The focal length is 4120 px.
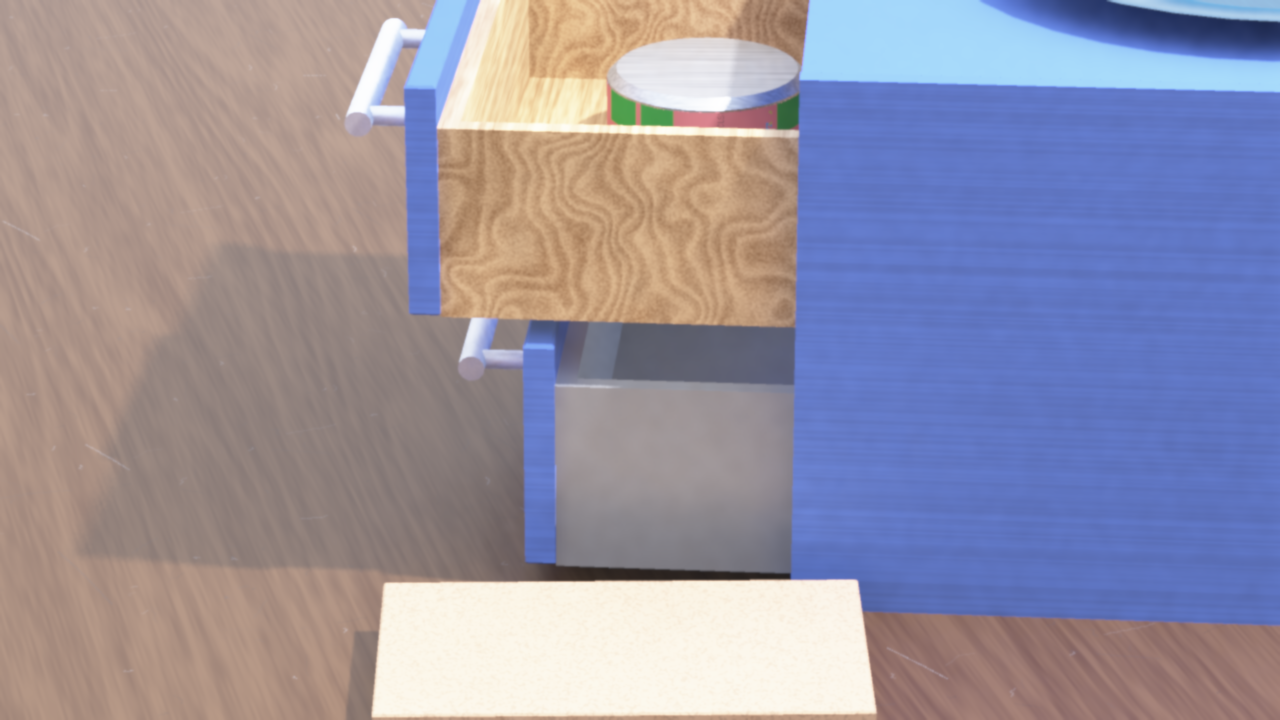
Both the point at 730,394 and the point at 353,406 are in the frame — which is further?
the point at 353,406

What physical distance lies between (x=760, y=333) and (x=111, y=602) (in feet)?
1.172

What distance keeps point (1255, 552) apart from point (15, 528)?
1.641 feet

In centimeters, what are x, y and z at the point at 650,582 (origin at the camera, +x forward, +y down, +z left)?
(158.5, 8.6, -0.4)

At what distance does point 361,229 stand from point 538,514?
1.297ft

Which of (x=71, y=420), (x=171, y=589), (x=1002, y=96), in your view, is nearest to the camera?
(x=1002, y=96)

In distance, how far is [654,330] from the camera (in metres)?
1.839

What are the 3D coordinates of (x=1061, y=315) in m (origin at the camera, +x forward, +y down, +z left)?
(1.555, -0.017, -0.159)

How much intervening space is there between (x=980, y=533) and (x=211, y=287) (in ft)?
1.549

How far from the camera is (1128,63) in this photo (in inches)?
60.78

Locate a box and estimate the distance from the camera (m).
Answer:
(623, 651), 1.533 m

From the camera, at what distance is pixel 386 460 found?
1.740 meters

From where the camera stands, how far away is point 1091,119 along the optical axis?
152.3 centimetres

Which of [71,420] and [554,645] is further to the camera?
[71,420]

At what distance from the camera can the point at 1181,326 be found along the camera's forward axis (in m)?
1.553

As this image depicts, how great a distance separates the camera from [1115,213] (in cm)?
153.7

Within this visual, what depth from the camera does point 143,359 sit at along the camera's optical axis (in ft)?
6.029

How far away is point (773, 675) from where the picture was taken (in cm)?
151.5
